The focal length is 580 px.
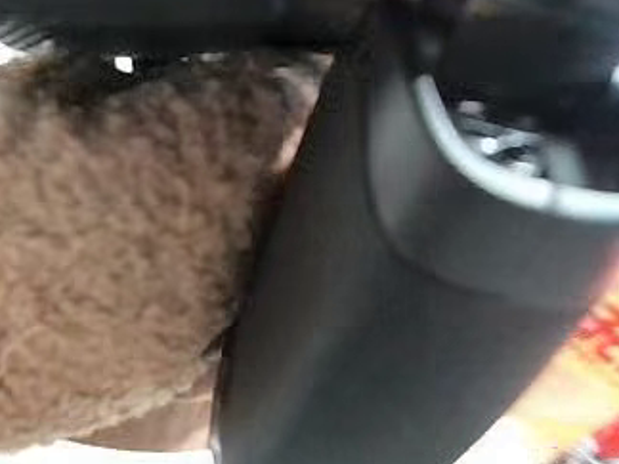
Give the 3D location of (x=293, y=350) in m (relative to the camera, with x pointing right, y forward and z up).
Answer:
(-0.002, 0.076, -0.015)

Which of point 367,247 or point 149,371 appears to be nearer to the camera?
point 367,247

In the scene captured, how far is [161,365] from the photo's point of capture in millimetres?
84

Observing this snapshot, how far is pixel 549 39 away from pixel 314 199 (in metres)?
0.029

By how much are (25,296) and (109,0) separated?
0.042 metres

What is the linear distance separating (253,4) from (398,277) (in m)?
0.033

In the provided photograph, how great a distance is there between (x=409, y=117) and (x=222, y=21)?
25mm

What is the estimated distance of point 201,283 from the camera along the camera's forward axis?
0.265 ft

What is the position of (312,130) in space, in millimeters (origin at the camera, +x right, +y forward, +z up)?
(0, 72, 12)

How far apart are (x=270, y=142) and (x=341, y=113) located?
0.016 m

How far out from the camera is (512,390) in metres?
0.075

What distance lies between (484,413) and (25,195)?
6.5 cm

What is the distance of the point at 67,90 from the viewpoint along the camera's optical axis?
75 millimetres

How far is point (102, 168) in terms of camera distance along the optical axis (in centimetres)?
7.5

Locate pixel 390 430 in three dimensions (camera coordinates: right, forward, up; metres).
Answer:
(0.010, 0.077, -0.025)

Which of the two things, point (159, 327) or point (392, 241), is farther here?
point (159, 327)

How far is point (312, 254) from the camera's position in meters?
0.071

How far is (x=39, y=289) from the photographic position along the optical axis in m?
0.076

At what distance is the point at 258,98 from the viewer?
0.077m

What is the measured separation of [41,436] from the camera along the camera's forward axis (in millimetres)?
85

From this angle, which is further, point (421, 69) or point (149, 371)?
point (149, 371)
